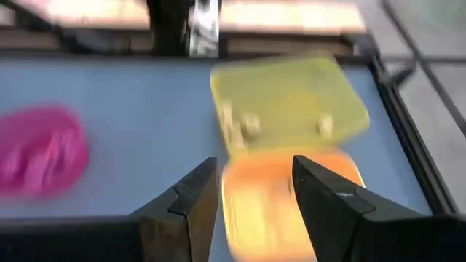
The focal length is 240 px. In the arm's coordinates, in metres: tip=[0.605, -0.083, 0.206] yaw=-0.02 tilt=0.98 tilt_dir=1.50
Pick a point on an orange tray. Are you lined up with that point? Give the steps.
Orange tray: at (267, 236)
Where the gripper would land, going straight down: (230, 242)
Error right in the image ≈ 0.044 m
Error up in the image ≈ 0.009 m
Image right, in the arm's axes = (cos(yaw), sin(yaw)) = (cos(-0.02), sin(-0.02)) = (1.000, -0.020)
Image up, in the arm's axes = (-sin(yaw), cos(yaw)) = (0.020, 1.000)
Move = error right × image right + error up × image up = 0.044 × (1.000, -0.020) + 0.009 × (0.020, 1.000) = (0.044, 0.008) m
New position = tip + move = (0.605, -0.083) + (0.044, 0.008) = (0.649, -0.075) m
Distance to move = √(0.044² + 0.008²) = 0.045 m
Lined up (within 0.02 m)? 0.045 ≥ 0.02, so no
